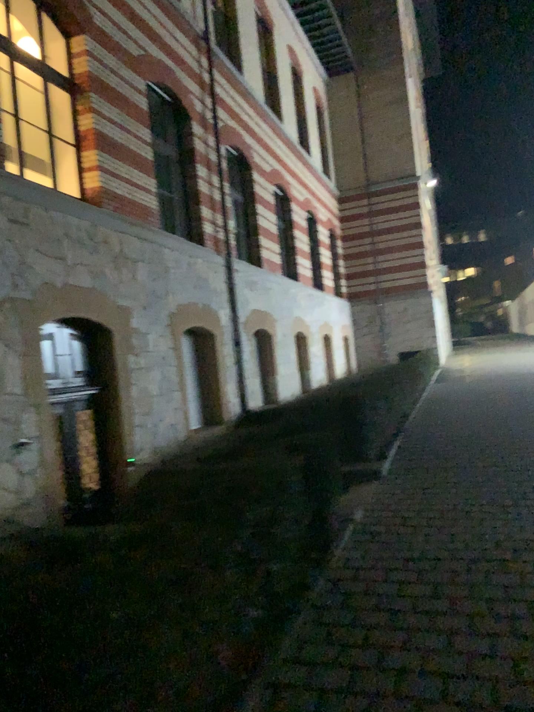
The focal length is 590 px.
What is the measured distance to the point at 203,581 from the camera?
8.56 feet

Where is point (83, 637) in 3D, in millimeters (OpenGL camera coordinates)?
(-558, -883, -1813)

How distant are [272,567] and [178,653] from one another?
926 millimetres

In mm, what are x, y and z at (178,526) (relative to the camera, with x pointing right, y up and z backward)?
(-383, -775, -2588)

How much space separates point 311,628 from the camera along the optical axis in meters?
3.11

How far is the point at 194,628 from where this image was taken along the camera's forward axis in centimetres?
253

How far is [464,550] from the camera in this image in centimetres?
402

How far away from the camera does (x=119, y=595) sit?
83.0 inches

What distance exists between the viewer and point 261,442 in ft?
14.7

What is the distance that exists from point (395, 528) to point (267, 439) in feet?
4.02

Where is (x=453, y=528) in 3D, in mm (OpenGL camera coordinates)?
(1421, -1365, -4492)

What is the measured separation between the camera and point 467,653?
2.76m

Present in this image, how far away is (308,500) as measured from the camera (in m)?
4.59

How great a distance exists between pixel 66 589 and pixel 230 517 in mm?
1125

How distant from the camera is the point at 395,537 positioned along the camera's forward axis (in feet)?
14.6
